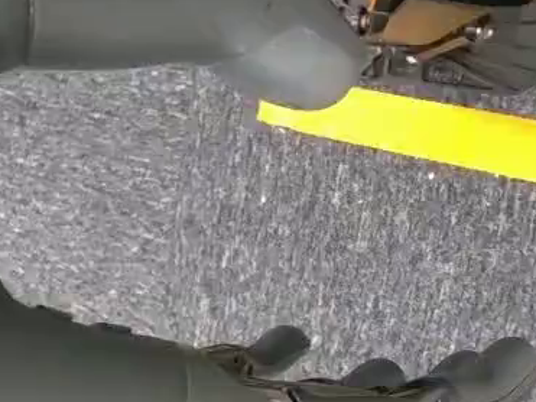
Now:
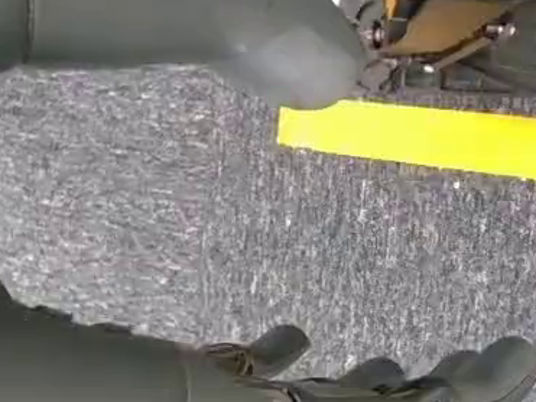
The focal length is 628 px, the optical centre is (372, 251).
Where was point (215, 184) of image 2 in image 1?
[193, 156]
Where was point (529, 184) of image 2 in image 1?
[501, 181]
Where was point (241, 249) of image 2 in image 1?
[215, 223]
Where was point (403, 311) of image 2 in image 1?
[370, 295]
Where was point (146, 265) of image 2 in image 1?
[119, 231]
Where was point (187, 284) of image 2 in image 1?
[158, 253]
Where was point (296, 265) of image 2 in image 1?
[269, 242]
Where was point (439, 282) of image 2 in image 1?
[407, 270]
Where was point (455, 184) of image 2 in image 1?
[430, 175]
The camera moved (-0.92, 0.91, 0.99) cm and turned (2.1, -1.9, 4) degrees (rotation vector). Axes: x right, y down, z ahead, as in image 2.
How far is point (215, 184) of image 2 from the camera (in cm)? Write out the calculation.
In image 1: (193, 156)
Lens distortion: small
Without the rotation = (193, 156) rotated by (-2.1, 1.9, -4) degrees = (211, 192)
Shift in y = 192 - 184 = 8 px, too small to triangulate
Depth by eye: about 80.1 cm
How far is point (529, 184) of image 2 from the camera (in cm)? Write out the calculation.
In image 1: (501, 181)
Lens distortion: small
Without the rotation = (501, 181) rotated by (-2.1, 1.9, -4) degrees = (518, 194)
Shift in x = 518 - 529 = -11 px
Pixels from centre = 518 - 372 = 146 px
Depth = (focal length * move right - pixels from centre * move ahead) / shift = (628 * (-0.92) - 146 * 0.99) / (-11) = (-577.76 - 144.54) / (-11) = -722.3 / (-11) = 65.7 cm
